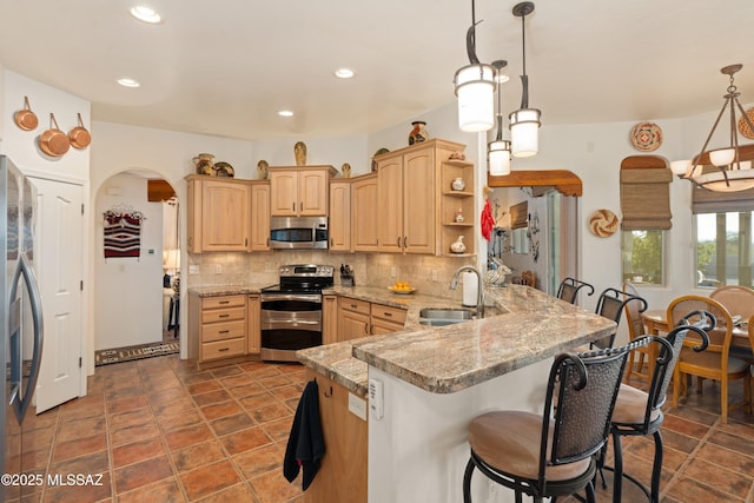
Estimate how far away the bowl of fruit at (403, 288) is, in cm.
429.7
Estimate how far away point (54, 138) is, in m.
3.430
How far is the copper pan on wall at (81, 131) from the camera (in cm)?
365.8
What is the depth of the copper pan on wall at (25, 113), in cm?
325.3
